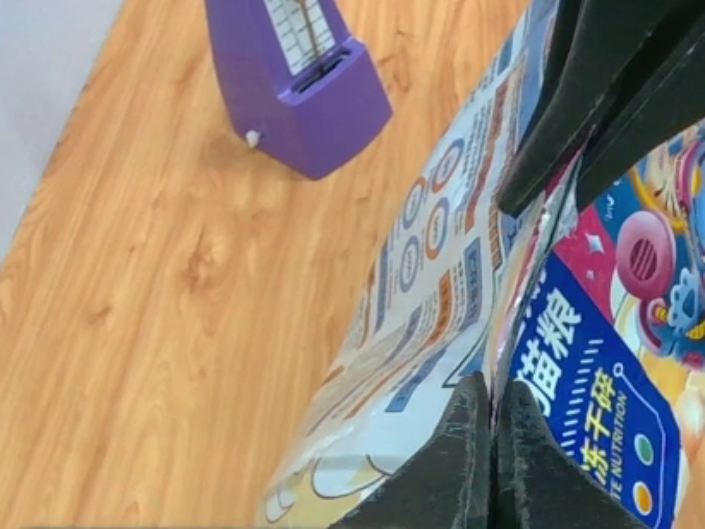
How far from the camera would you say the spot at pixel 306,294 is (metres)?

It's 0.521 metres away.

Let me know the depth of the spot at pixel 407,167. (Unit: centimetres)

57.4 centimetres from the camera.

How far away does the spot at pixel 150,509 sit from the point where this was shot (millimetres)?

It's 448 millimetres away.

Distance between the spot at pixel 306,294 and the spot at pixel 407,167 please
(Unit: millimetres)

That's roughly 131 millimetres.

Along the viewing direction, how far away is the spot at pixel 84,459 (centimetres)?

I'd estimate 47.8 centimetres.

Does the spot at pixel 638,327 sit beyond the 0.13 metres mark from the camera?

Yes

